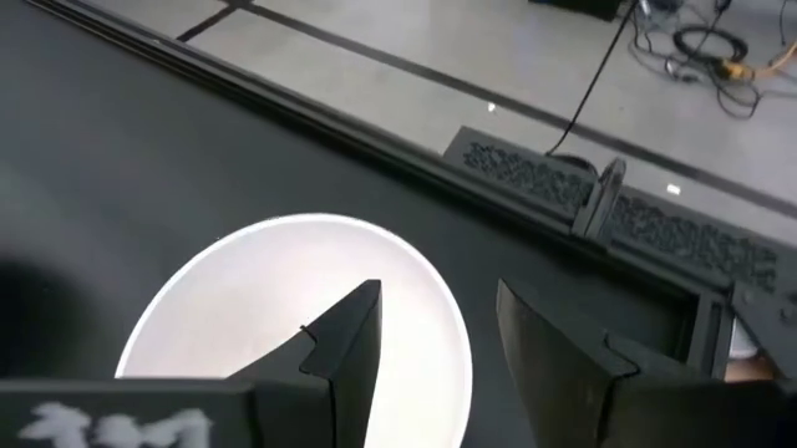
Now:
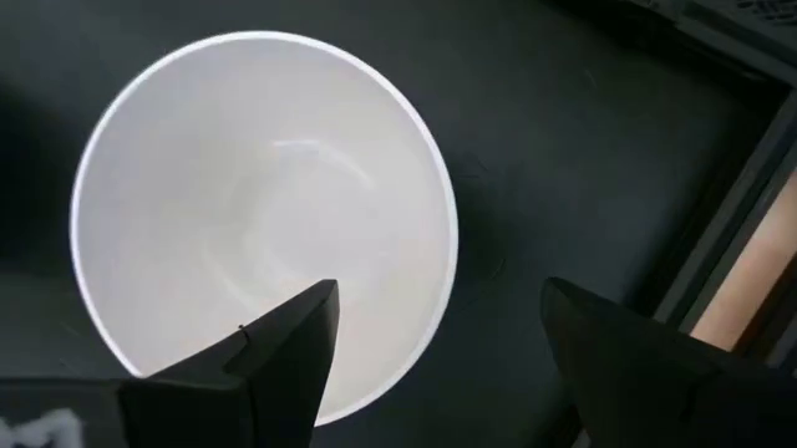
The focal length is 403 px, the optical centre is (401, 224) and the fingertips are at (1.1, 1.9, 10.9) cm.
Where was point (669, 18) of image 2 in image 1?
[601, 246]
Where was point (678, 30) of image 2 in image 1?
[608, 255]
